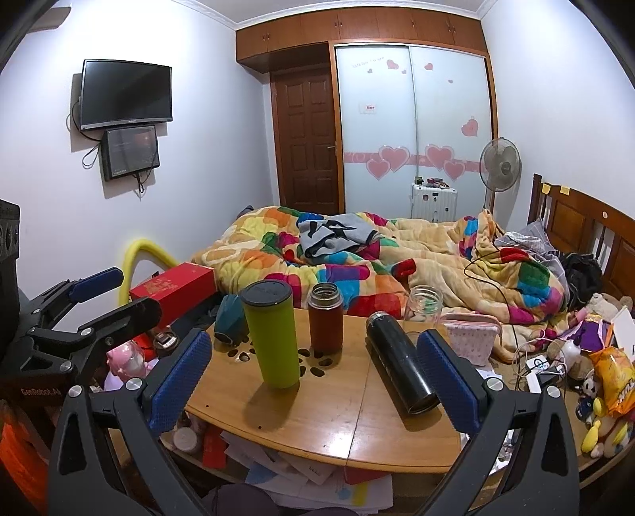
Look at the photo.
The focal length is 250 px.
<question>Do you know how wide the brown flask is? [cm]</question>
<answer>5.7 centimeters</answer>
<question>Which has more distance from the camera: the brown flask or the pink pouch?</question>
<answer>the pink pouch</answer>
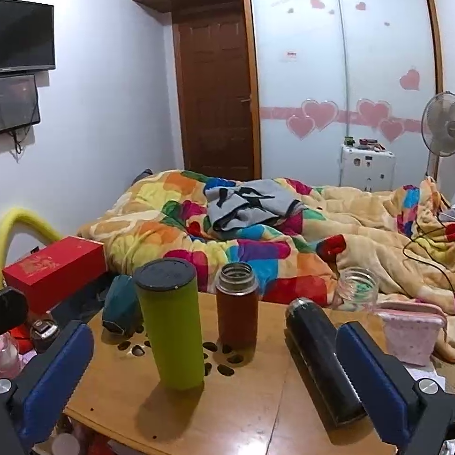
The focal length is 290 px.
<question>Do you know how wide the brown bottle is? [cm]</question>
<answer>5.6 centimeters</answer>
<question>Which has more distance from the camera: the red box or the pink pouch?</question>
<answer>the red box</answer>
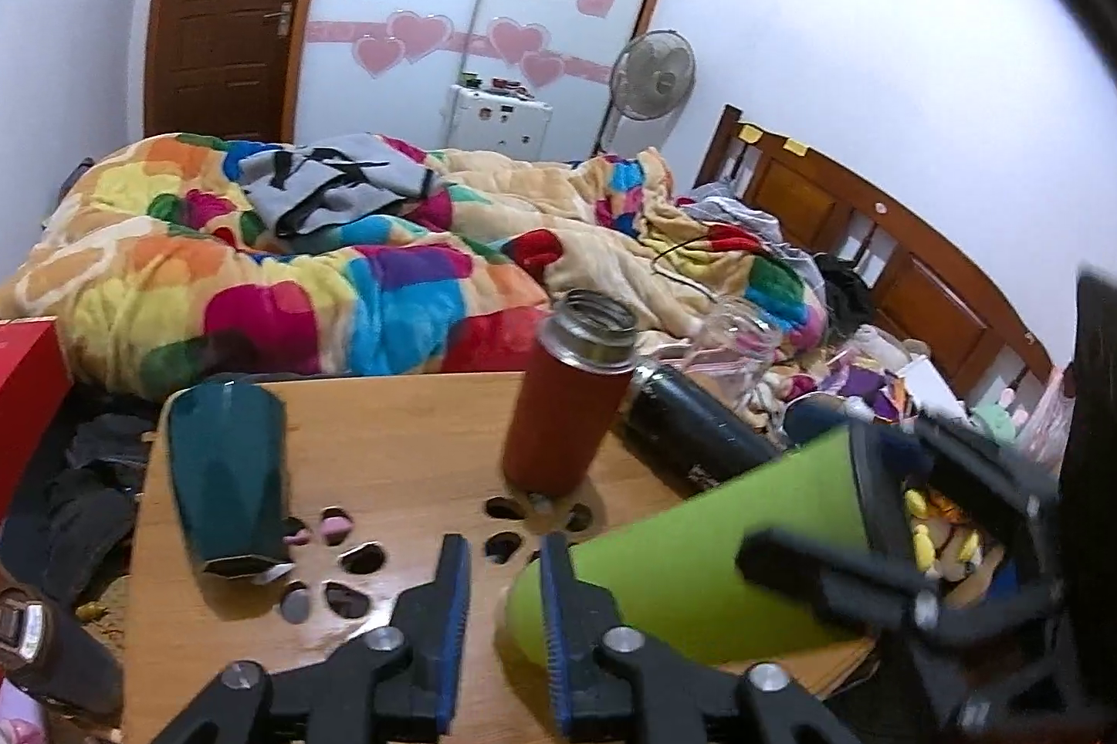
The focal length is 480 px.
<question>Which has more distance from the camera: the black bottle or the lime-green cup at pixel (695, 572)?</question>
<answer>the black bottle</answer>
